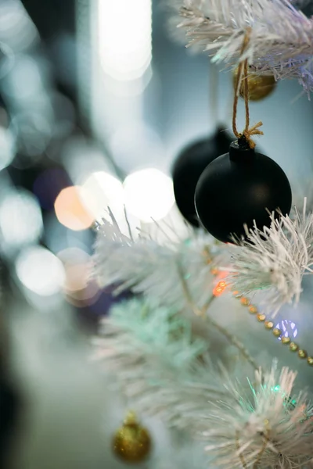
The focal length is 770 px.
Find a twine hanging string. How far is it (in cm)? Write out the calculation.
Pixel: (237, 90)
Endpoints: (248, 27), (251, 148)
Span in the image = √((251 − 248)² + (148 − 27)²) = 121 px
Actual span ≈ 7.2 cm
Depth = focal length × actual span / span in the image = 770 × 7.2 / 121 = 45.8 cm
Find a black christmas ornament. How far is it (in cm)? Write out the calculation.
Pixel: (241, 192)
Endpoints: (200, 221), (278, 165)
Span in the image = √((278 − 200)² + (221 − 165)²) = 96 px
Actual span ≈ 5.7 cm
Depth = focal length × actual span / span in the image = 770 × 5.7 / 96 = 45.7 cm
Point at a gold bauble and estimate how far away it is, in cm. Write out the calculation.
Pixel: (131, 441)
Endpoints: (130, 412), (134, 463)
Span in the image = √((134 − 130)² + (463 − 412)²) = 51 px
Actual span ≈ 4.6 cm
Depth = focal length × actual span / span in the image = 770 × 4.6 / 51 = 69.5 cm
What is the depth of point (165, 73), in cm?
101.0
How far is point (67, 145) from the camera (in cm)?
102.6
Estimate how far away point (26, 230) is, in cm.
102.6
